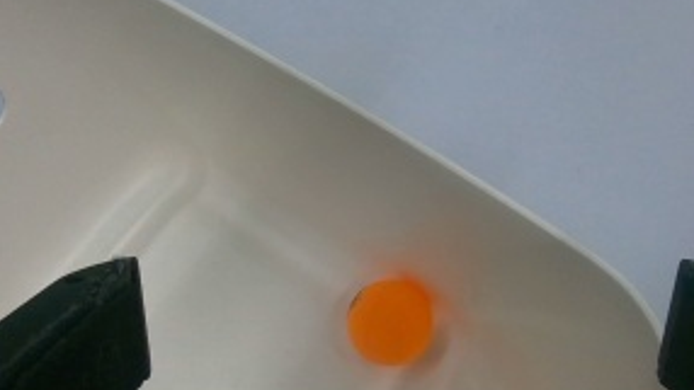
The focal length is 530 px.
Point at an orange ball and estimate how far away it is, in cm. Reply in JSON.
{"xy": [391, 320], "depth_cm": 25.1}
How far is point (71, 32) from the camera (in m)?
0.211
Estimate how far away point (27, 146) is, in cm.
23.8
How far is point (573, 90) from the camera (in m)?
0.309
